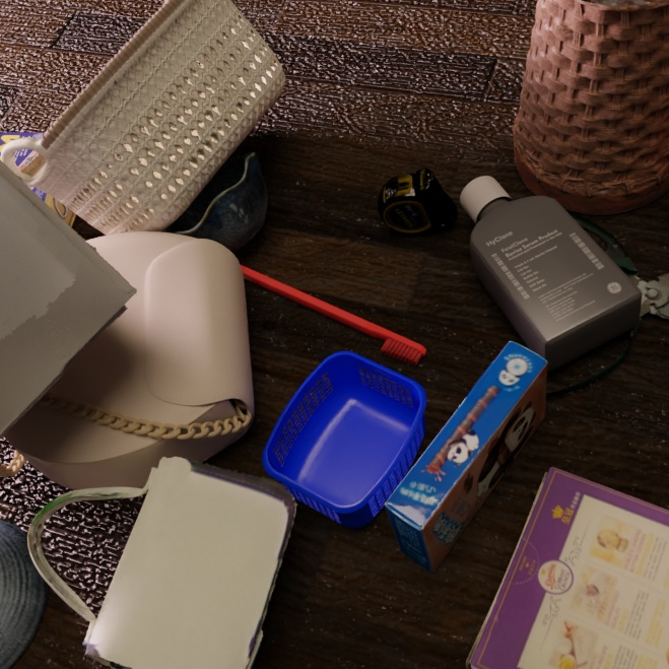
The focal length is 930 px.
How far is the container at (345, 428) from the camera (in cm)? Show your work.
Edge pixels: (387, 367), (306, 505)
True size across the view ≈ 11.9 cm
Size in pixels = √((387 - 306)² + (505 - 367)²) = 160 px
Distance = focal length · true size / size in pixels = 930 · 11.9 / 160 = 69.2 cm
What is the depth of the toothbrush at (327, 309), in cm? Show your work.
Edge pixels: (244, 278), (423, 357)
True size across the view ≈ 16.7 cm
Size in pixels = √((423 - 244)² + (357 - 278)²) = 196 px
Distance = focal length · true size / size in pixels = 930 · 16.7 / 196 = 79.2 cm
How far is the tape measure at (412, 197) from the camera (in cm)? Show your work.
Edge pixels: (377, 207), (456, 207)
True size across the view ≈ 6.8 cm
Size in pixels = 456 - 377 = 79 px
Distance = focal length · true size / size in pixels = 930 · 6.8 / 79 = 80.1 cm
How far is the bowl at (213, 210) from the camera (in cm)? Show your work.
Edge pixels: (256, 154), (184, 235)
True size across the view ≈ 9.7 cm
Size in pixels = √((256 - 184)² + (235 - 154)²) = 108 px
Distance = focal length · true size / size in pixels = 930 · 9.7 / 108 = 83.5 cm
